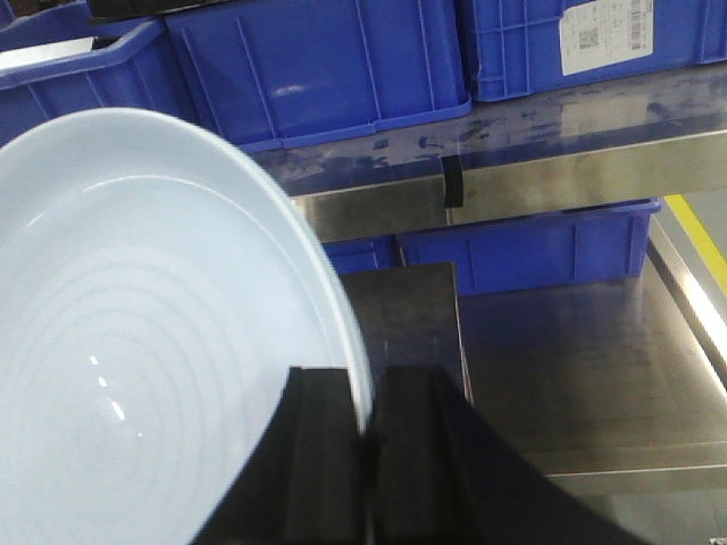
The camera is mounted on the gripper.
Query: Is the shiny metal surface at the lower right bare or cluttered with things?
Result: The metal surface at the lower right is bare.
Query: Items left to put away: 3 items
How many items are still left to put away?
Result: 3 items
Query: Next: pixel <542, 374> or pixel <560, 153>, which is closer to the camera? Tell me briefly.
Result: That would be pixel <560, 153>.
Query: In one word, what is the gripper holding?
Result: Dish
Query: How much distance separates the camera from the shelf at <568, 177>? Round it. Tell me briefly.
Result: About 20in.
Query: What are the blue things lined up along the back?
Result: Blue plastic crates
